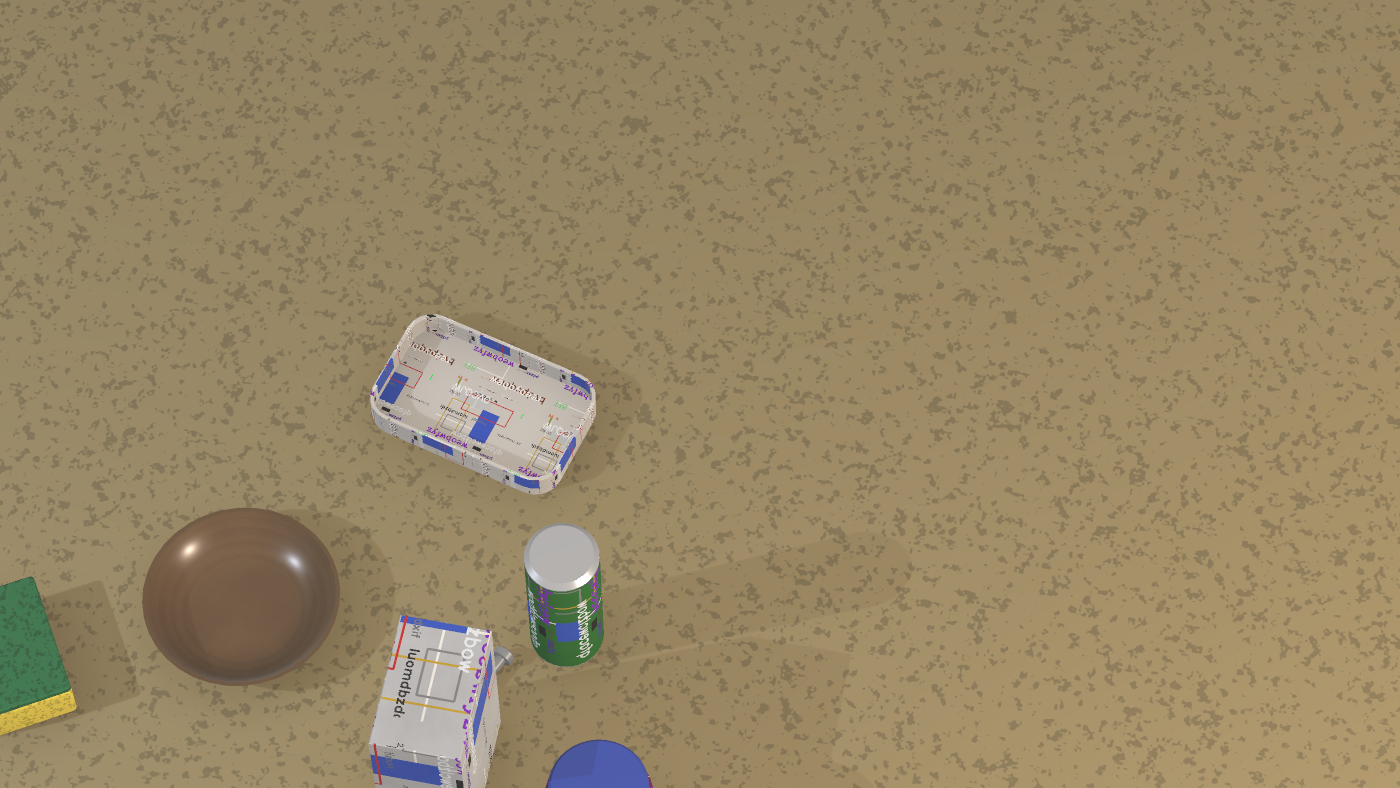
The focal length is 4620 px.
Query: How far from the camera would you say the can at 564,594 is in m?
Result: about 3.22 m
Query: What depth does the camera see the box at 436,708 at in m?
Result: about 3.14 m
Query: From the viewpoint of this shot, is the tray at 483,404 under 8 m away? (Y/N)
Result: Y
